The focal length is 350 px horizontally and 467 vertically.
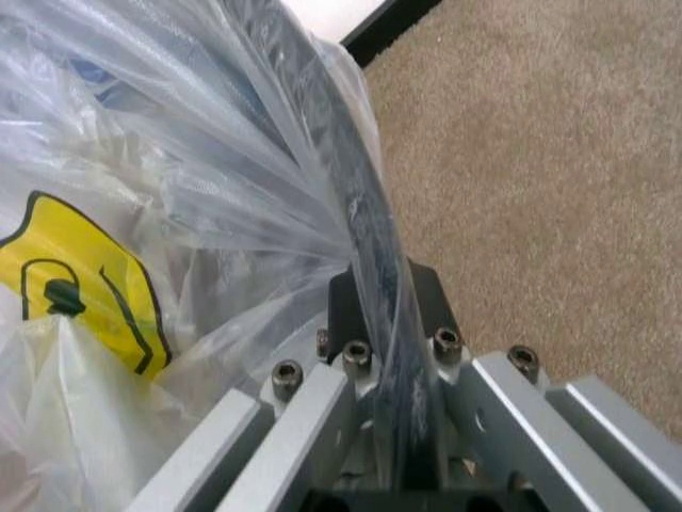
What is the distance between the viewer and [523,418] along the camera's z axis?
6.7cm

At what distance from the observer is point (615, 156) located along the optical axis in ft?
1.152

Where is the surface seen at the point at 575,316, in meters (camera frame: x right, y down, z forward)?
(0.229, 0.041, 0.327)

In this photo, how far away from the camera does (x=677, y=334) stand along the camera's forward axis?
0.961ft

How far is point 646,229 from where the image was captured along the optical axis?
1.058ft

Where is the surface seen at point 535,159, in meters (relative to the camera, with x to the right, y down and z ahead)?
(0.222, -0.084, 0.383)

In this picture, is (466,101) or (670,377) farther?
(466,101)

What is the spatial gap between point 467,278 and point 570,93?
0.200 m

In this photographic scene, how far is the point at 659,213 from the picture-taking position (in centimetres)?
32.2

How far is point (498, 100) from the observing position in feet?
1.379

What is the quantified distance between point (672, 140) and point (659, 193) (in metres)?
0.045

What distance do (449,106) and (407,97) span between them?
58 millimetres

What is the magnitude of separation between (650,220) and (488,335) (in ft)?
0.553

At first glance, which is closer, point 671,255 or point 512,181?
point 671,255

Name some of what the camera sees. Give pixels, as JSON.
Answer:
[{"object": "plastic film", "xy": [160, 181]}]

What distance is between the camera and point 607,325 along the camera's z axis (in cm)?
31.5

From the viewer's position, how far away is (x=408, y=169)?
0.443 m

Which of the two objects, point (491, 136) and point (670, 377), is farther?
point (491, 136)
